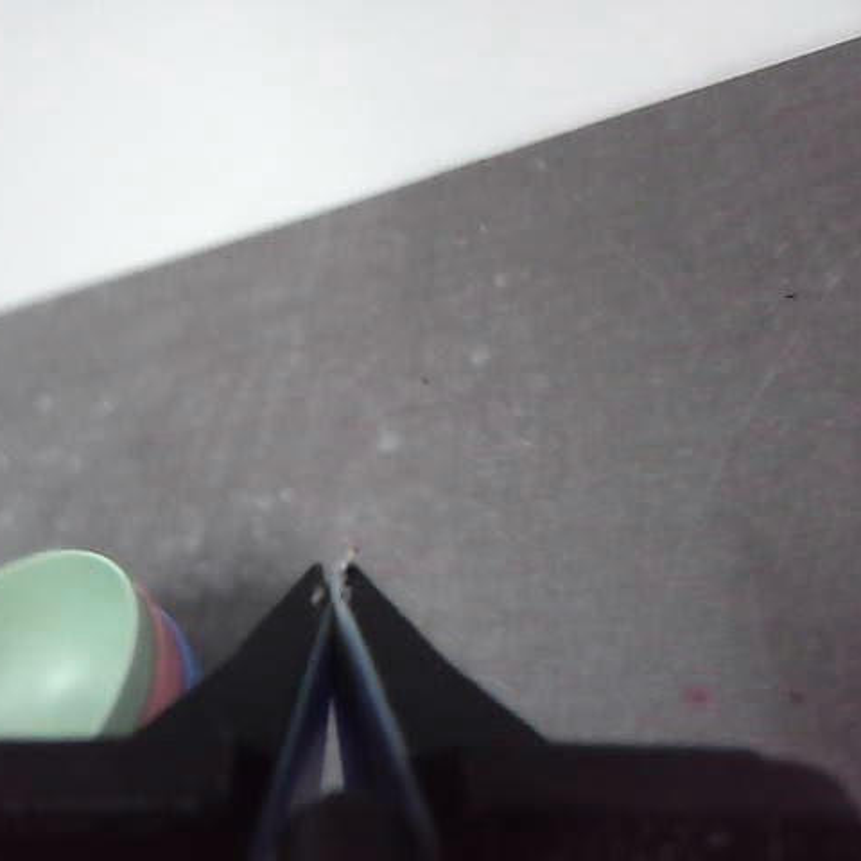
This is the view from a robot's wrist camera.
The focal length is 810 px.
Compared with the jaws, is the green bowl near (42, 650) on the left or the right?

Left.

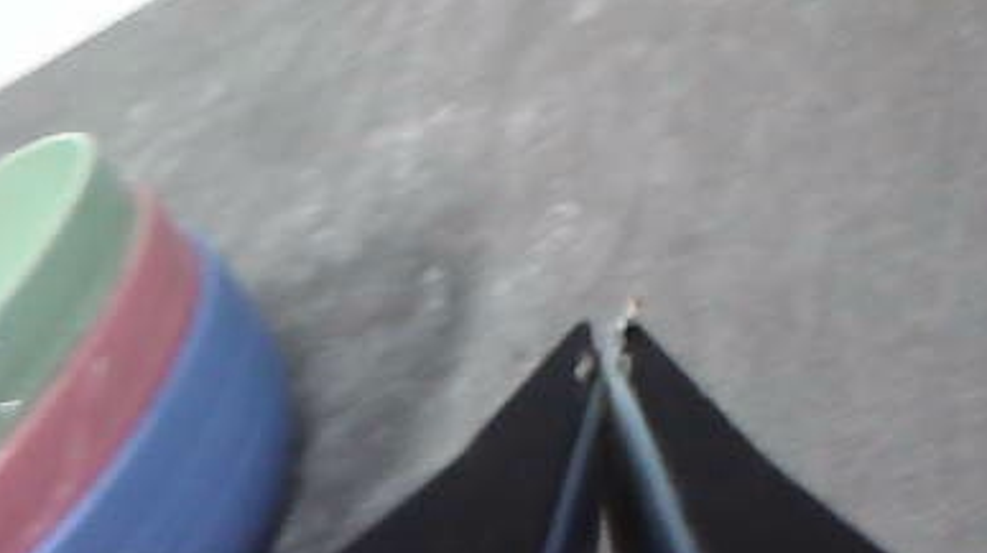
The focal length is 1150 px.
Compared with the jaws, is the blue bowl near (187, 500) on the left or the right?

Left.

